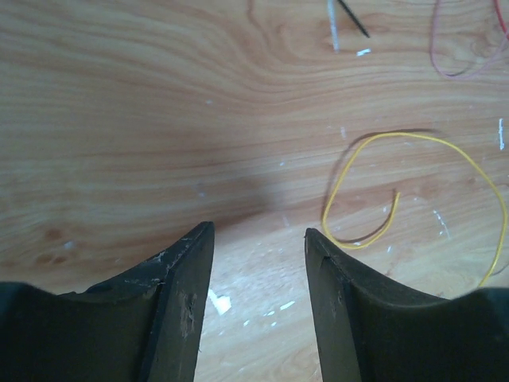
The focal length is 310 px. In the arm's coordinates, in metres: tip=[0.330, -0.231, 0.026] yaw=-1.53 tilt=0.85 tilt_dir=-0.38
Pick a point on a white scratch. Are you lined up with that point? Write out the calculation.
White scratch: at (335, 29)
Going straight down, the gripper lands at: (247, 226)
Error right in the image ~ 0.047 m
Error up in the image ~ 0.105 m
Image right, in the arm's axes = (cos(yaw), sin(yaw)) = (cos(-1.53), sin(-1.53)) = (0.041, -0.999)
Image up, in the arm's axes = (-sin(yaw), cos(yaw)) = (0.999, 0.041)
Move = error right * image right + error up * image up = 0.047 * (0.041, -0.999) + 0.105 * (0.999, 0.041) = (0.107, -0.043) m
Target = tip + move = (0.330, -0.231) + (0.107, -0.043) = (0.437, -0.274) m
Length of the move = sqrt(0.107**2 + (-0.043)**2) = 0.115 m
Lined up (within 0.02 m)? 0.115 >= 0.02, so no
